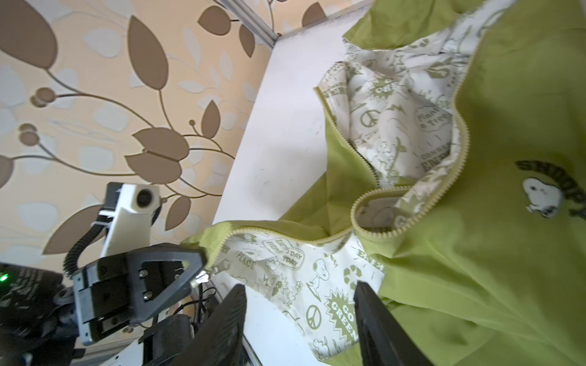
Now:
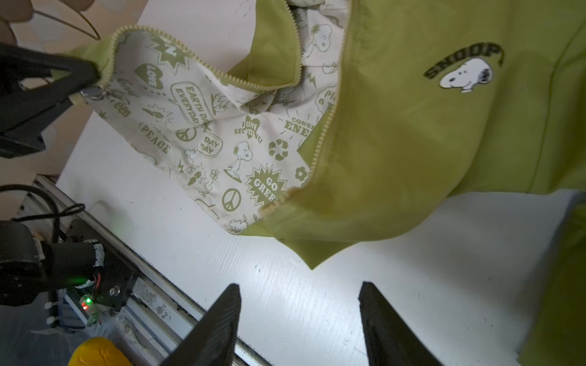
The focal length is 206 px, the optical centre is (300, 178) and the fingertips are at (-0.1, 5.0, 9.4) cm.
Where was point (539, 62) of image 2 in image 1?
out of view
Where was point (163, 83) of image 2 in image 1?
[256, 240]
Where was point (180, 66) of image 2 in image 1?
[272, 234]
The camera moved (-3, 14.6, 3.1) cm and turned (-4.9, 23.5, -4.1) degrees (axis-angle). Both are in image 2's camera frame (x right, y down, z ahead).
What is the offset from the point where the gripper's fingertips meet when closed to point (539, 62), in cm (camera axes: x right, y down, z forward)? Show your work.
Same point in image 1: out of view, so can't triangulate
Depth by eye ~ 16.9 cm
Right of the camera ~ 19.8 cm
Down from the camera ~ -9.0 cm
From the fingertips = (right, down, depth) - fingertips = (19.8, -9.0, 16.9) - (-0.1, 5.0, 9.4) = (19.9, -14.0, 7.5) cm
If I closed now, would that point be between the fingertips? no
